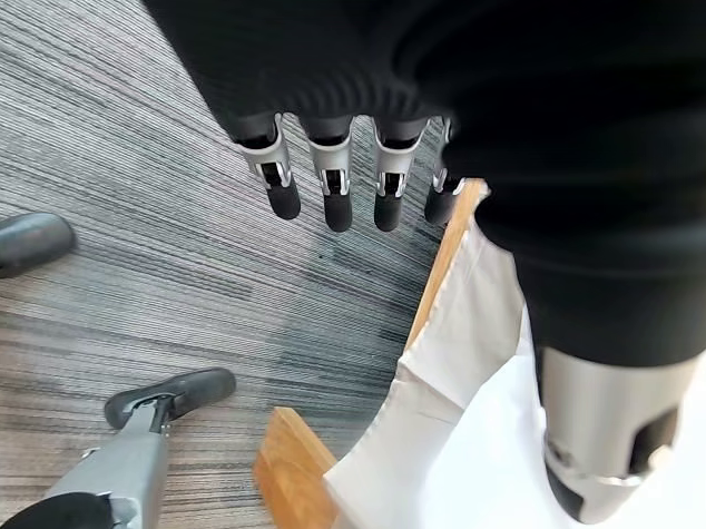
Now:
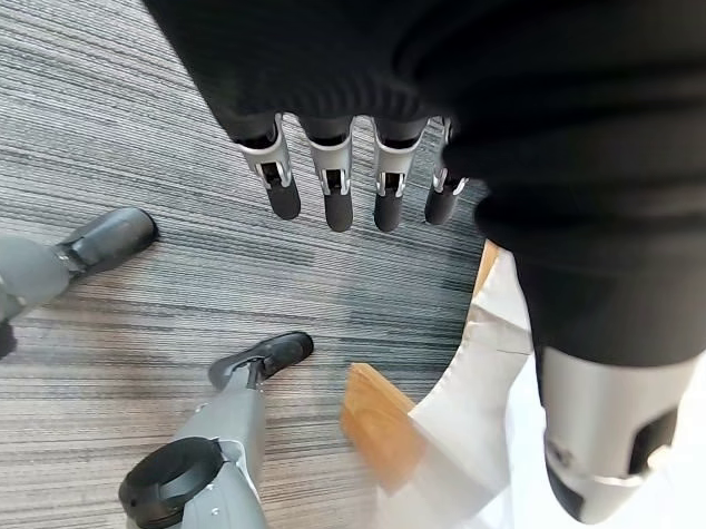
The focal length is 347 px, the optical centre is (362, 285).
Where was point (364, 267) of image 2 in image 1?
[304, 308]
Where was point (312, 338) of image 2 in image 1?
[235, 376]
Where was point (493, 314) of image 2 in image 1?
[417, 376]
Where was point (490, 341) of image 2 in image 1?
[412, 402]
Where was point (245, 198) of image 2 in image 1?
[185, 222]
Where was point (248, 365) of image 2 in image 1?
[155, 403]
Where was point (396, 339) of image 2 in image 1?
[327, 384]
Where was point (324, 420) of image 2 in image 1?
[234, 468]
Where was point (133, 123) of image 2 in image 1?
[72, 127]
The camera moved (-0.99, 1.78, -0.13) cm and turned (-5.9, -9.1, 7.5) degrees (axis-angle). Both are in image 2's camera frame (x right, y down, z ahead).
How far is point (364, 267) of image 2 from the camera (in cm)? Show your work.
Same point in image 1: (304, 308)
Lens distortion: small
Corrected for the turn = (304, 308) rotated by (5.9, 9.1, -7.5) degrees = (361, 276)
Shift in y = 276 - 267 = 9 px, too small to triangulate
Depth by eye: about 64.5 cm
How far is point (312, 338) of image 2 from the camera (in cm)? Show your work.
Same point in image 1: (235, 376)
Lens distortion: small
Corrected for the turn = (235, 376) rotated by (5.9, 9.1, -7.5) degrees = (306, 347)
Shift in y = 347 - 338 = 9 px, too small to triangulate
Depth by eye: about 63.6 cm
